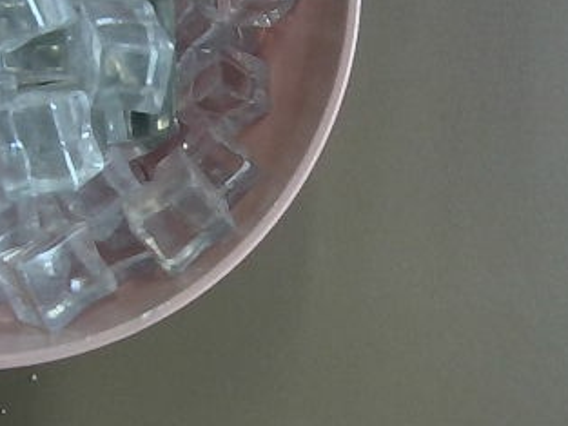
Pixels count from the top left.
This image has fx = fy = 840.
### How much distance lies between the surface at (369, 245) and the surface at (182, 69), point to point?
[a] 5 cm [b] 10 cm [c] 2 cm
b

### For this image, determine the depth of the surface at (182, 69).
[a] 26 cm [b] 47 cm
a

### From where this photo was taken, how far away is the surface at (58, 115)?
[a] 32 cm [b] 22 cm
b

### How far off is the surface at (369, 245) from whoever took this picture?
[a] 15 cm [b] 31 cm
b

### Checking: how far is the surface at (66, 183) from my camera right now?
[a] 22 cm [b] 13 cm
a

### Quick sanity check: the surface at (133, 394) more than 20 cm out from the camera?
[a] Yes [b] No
a

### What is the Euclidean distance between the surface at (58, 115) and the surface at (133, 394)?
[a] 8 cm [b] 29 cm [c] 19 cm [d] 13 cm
d

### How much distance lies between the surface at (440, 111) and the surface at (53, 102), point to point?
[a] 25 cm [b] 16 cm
b

